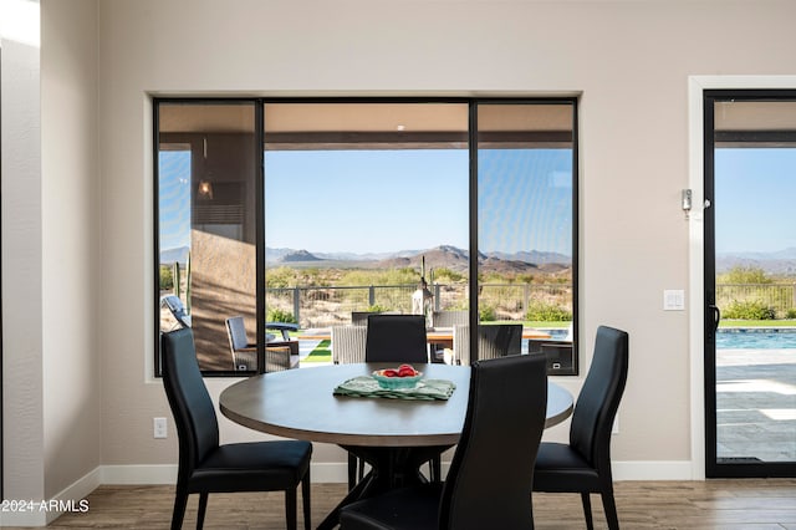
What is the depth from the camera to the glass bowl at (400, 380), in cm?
242.2
